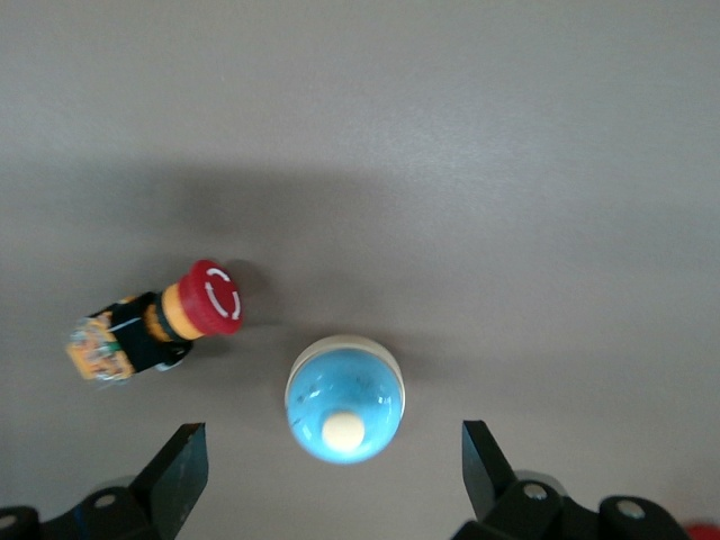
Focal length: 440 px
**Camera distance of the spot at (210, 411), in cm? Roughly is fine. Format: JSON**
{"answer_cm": 25}

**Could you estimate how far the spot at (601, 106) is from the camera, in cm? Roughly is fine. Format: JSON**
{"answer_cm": 21}

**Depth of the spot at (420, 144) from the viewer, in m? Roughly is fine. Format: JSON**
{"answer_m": 0.22}

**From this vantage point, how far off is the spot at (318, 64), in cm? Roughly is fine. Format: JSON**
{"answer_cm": 21}

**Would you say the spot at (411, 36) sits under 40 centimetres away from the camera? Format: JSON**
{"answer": true}

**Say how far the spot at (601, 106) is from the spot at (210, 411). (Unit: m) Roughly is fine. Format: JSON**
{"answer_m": 0.26}

